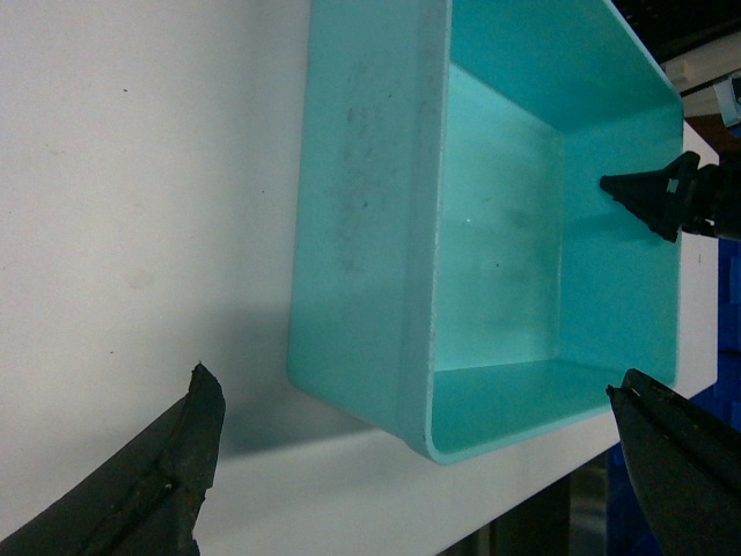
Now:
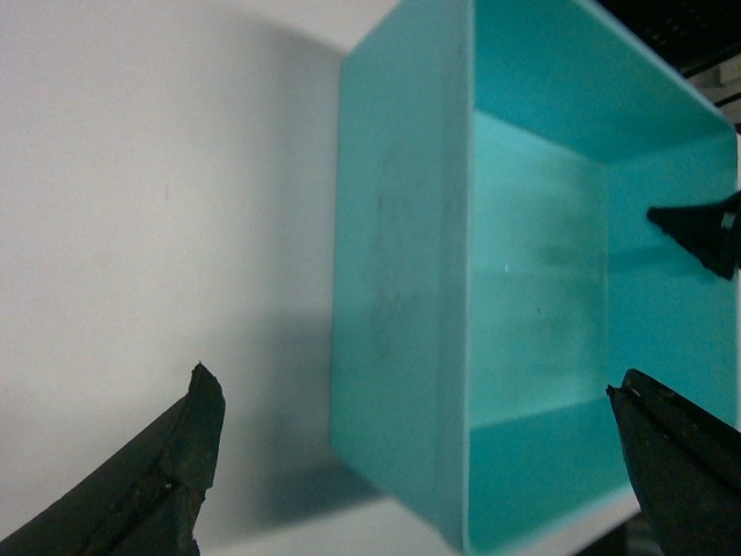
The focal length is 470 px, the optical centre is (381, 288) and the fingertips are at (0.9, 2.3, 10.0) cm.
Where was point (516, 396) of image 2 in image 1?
[476, 346]
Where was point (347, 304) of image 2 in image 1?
[312, 222]
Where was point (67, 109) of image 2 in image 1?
out of view
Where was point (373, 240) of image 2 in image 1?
[342, 149]
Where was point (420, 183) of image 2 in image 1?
[393, 93]
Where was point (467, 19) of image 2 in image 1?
out of view
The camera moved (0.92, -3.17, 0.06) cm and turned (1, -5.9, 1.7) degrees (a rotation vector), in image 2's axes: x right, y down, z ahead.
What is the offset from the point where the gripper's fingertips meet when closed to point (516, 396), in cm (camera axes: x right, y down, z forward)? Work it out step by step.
Match in image 1: (476, 346)
Lens distortion: small
Without the rotation = (476, 346) rotated by (-1, 5.9, -1.7) degrees = (530, 352)
Disparity in y = 352 - 396 = -44 px
Pixels from centre = 352 - 288 = 64 px
Depth = (focal length · move down - pixels from centre · move ahead) / disparity = (470 · (-3.17) - 64 · 0.06) / (-44) = (-1489.9 - 3.84) / (-44) = -1493.74 / (-44) = 33.9 cm
Right of the camera = (x - centre x) · depth / focal length = (516 - 381) · 33.9 / 470 = 9.7 cm
Down from the camera = (y - centre y) · depth / focal length = (396 - 288) · 33.9 / 470 = 7.8 cm
Offset = (right, down, depth) - fingertips = (9.7, 7.8, 33.9) - (0.9, 2.3, 10.0) = (8.8, 5.5, 23.9) cm
If I closed now, would that point be between the fingertips? no
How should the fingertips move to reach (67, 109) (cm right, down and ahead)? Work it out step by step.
Match in image 1: out of view, so can't triangulate
Depth by eye ≈ 17.4 cm
Right of the camera = (x - centre x) · depth / focal length = (67 - 381) · 17.4 / 470 = -11.6 cm
Down from the camera = (y - centre y) · depth / focal length = (109 - 288) · 17.4 / 470 = -6.6 cm
Offset = (right, down, depth) - fingertips = (-11.6, -6.6, 17.4) - (0.9, 2.3, 10.0) = (-12.5, -8.9, 7.4) cm
If I closed now, would that point be between the fingertips? no
